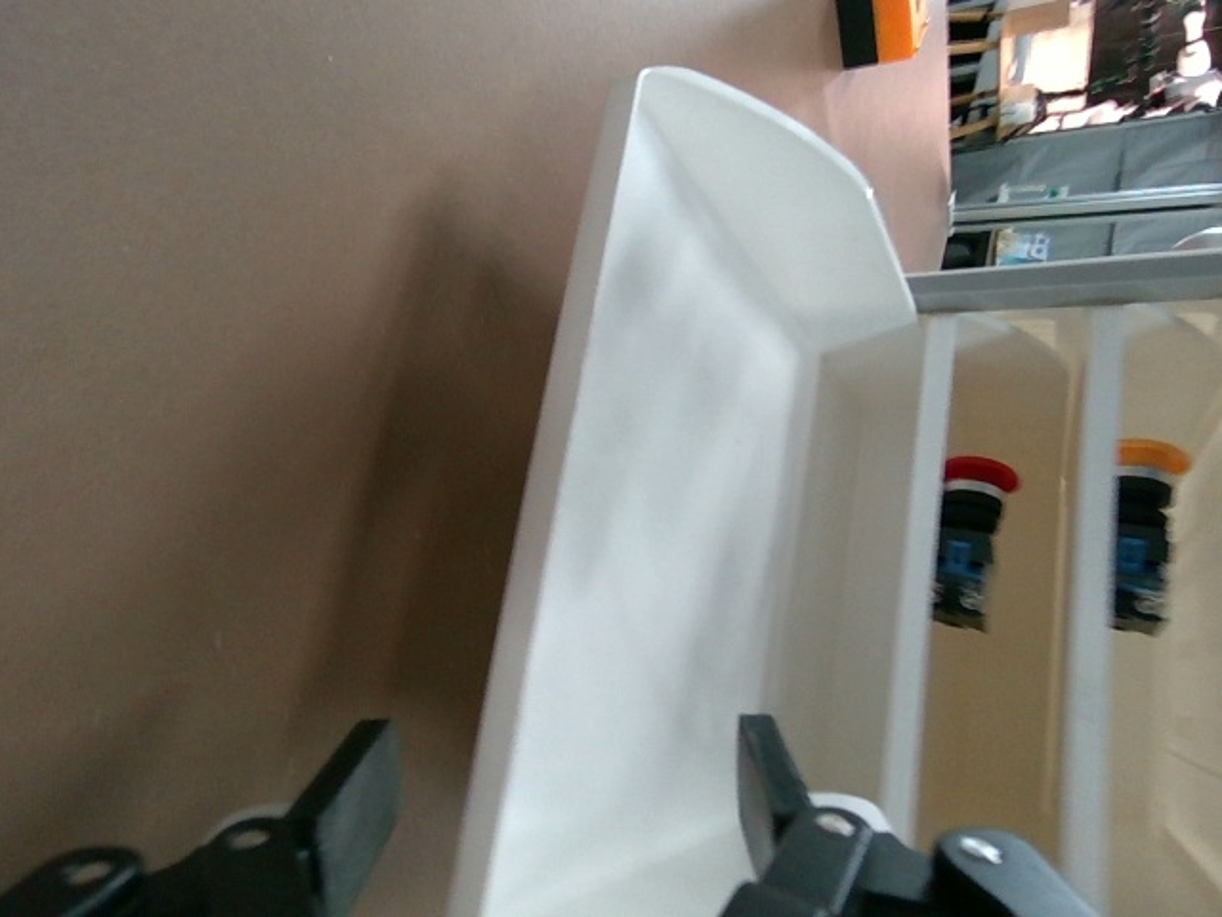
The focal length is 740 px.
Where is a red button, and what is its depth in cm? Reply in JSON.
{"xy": [974, 545], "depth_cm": 33.3}
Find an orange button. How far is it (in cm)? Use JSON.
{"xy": [1148, 535], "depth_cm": 30.0}
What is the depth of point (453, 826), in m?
0.30
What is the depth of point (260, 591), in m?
0.22
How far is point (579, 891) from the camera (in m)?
0.26
